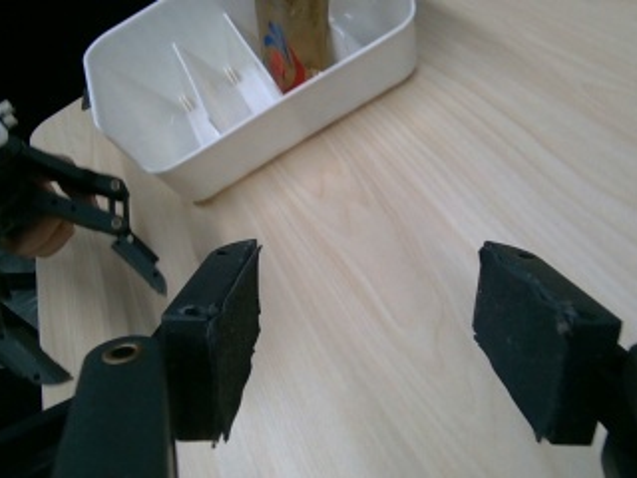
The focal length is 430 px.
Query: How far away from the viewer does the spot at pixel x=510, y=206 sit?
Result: 10.0 in
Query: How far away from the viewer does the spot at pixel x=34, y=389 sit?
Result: 16.6 in
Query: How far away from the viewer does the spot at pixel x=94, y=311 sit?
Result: 12.9 in
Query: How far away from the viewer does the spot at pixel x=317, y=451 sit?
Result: 8.6 in
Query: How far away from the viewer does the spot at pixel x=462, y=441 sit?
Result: 7.8 in
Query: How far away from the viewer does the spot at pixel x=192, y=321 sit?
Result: 2.7 in
